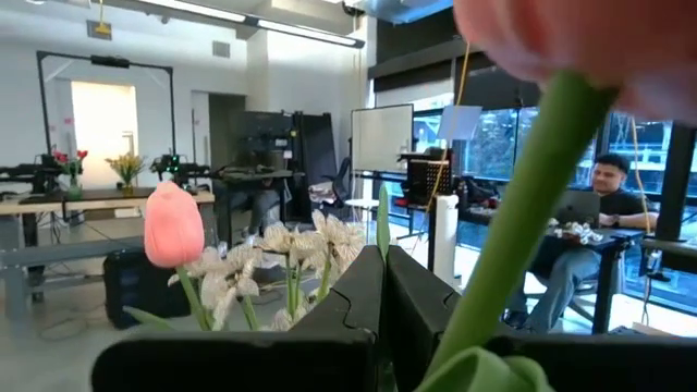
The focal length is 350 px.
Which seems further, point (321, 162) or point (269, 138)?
point (321, 162)

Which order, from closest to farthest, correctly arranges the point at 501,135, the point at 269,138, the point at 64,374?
the point at 64,374 < the point at 269,138 < the point at 501,135

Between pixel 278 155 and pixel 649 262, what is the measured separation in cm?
247.2

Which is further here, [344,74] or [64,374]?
[344,74]

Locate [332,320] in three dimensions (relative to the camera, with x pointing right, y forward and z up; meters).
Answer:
(-0.003, 0.061, -0.021)

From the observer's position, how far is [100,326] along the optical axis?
90.09 inches

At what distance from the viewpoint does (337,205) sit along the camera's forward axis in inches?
169.41

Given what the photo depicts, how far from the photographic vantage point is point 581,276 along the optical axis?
2209 mm

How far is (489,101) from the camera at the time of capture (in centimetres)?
361.2

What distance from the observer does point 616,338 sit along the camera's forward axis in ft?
0.114

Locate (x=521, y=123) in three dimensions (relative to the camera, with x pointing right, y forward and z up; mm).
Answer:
(1633, 3386, 736)

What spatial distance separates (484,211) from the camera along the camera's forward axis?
2.352 meters

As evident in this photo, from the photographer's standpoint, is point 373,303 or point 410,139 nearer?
point 373,303

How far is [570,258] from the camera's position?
2.238 metres

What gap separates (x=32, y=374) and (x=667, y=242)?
8.890ft

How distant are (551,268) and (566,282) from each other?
158mm

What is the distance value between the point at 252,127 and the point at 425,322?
113.53 inches

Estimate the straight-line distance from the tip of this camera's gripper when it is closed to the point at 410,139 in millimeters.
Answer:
4155

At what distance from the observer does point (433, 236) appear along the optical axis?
2285 millimetres

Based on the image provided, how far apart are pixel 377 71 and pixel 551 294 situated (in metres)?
3.592

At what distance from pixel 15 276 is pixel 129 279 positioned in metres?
0.773

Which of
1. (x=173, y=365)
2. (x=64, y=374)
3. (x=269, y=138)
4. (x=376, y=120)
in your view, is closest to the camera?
(x=173, y=365)

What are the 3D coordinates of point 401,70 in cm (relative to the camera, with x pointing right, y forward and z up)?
(63.1, 448.6, 165.2)

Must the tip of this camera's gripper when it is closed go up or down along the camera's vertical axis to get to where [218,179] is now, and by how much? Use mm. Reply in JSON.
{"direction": "up", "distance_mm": 193}

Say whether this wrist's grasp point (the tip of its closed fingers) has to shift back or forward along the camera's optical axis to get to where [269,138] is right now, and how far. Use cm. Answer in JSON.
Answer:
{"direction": "forward", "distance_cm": 271.6}

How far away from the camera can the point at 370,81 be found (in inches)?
194.27

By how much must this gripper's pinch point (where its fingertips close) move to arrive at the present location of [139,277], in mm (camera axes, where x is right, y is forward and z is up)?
(-1404, 2195, -490)
